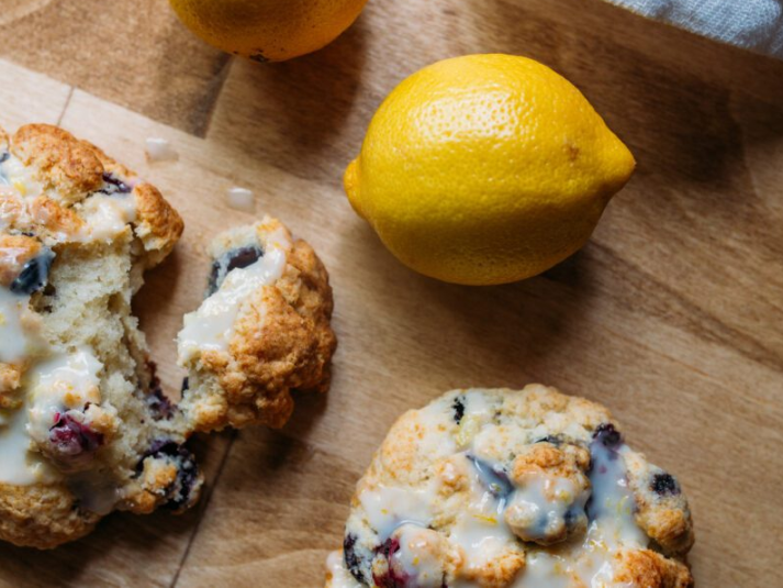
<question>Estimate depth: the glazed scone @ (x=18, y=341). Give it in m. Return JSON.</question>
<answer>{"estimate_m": 0.394}</answer>
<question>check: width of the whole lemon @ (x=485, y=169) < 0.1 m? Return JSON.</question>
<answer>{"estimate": true}</answer>
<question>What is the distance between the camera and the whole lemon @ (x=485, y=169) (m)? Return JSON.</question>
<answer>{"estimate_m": 0.380}</answer>
